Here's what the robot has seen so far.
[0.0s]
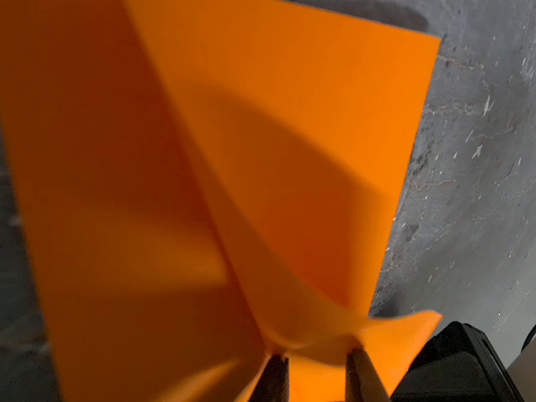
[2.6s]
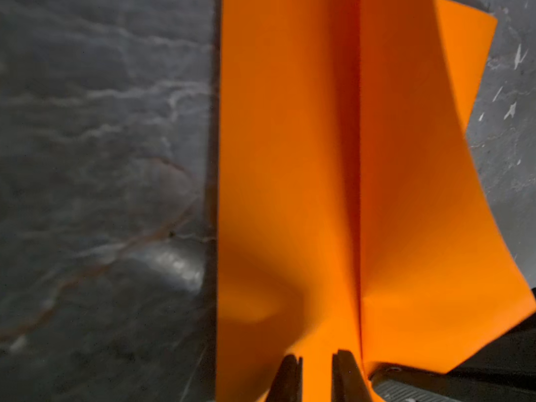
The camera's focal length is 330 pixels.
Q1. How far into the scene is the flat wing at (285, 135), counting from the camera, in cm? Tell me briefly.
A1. Estimated at 7 cm.

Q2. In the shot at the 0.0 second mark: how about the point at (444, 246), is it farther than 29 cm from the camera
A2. no

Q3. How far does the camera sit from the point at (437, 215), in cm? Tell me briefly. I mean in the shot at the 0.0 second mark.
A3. Roughly 15 cm from the viewpoint.

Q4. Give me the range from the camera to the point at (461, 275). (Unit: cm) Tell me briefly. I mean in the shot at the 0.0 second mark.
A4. The camera is 23 cm from the point at (461, 275).

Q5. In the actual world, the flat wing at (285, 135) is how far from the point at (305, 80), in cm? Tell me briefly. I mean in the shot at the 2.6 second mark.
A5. It's about 1 cm.

